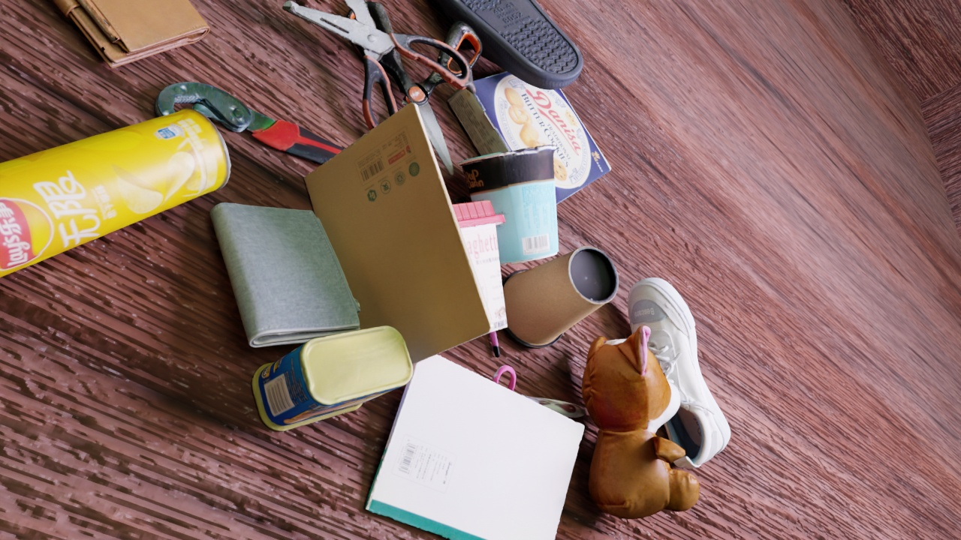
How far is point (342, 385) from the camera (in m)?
0.528
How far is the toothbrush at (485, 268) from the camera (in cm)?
75.6
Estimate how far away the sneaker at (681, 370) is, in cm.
86.0
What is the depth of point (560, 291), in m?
0.691
